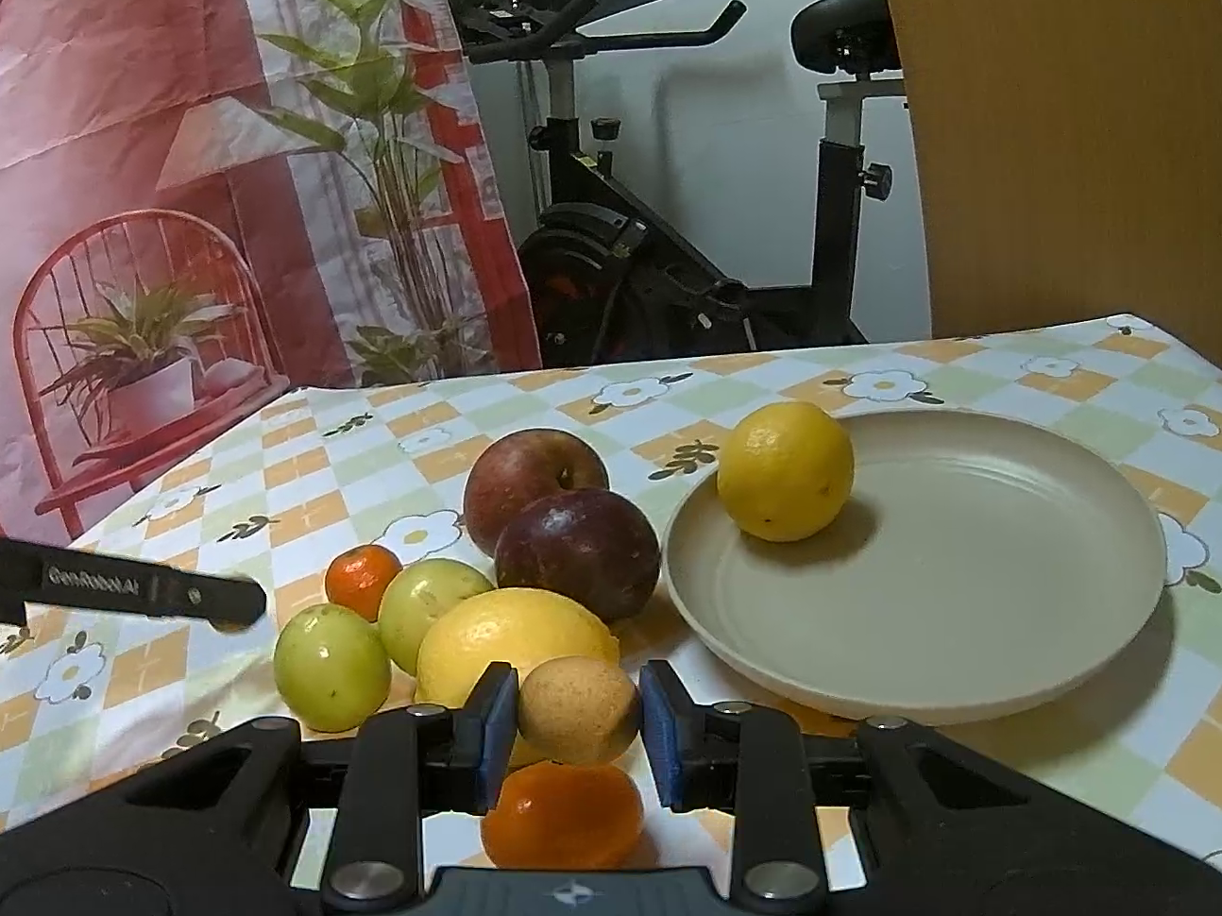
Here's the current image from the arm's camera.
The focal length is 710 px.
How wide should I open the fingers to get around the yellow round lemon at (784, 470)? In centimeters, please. 5.8 cm
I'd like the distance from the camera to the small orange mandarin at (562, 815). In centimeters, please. 16.2 cm
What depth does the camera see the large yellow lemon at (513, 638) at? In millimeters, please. 199 mm
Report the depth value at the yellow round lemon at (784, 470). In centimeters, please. 25.7 cm
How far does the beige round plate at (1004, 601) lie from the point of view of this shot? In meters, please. 0.216 m
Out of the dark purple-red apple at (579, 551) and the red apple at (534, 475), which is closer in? The dark purple-red apple
